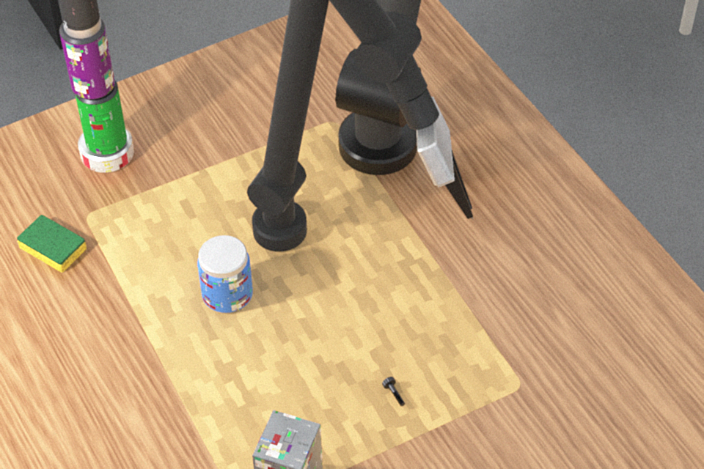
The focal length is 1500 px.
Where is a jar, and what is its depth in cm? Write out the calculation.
Pixel: (225, 274)
Edges: (220, 236), (229, 311)
Apparent size = √((229 − 220)² + (311 − 236)²) = 76 px
Real size ≈ 11.3 cm
Depth = focal length × real size ÷ apparent size = 1500 × 11.3 ÷ 76 = 223.0 cm
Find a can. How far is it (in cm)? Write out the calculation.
Pixel: (103, 122)
Edges: (81, 123), (122, 114)
Apparent size = √((122 − 81)² + (123 − 114)²) = 42 px
Real size ≈ 6.4 cm
Depth = focal length × real size ÷ apparent size = 1500 × 6.4 ÷ 42 = 228.6 cm
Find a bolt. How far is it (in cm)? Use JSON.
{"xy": [390, 385], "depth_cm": 211.3}
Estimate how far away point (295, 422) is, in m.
1.937
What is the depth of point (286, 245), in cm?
226.7
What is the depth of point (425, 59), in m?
2.542
